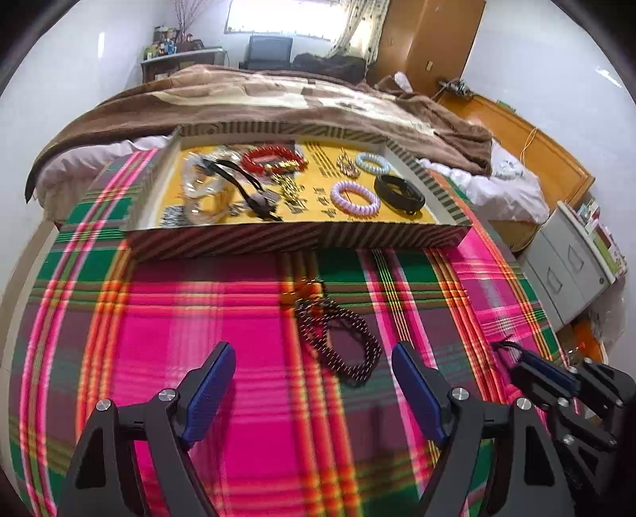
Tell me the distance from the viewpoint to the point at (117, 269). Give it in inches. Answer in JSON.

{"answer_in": 5.8}

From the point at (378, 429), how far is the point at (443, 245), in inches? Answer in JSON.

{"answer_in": 7.9}

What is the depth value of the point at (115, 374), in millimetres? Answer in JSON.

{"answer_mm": 105}

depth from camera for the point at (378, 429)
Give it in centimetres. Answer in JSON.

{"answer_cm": 12.2}

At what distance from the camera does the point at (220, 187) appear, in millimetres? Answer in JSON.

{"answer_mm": 168}

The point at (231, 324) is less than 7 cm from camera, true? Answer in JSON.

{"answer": false}

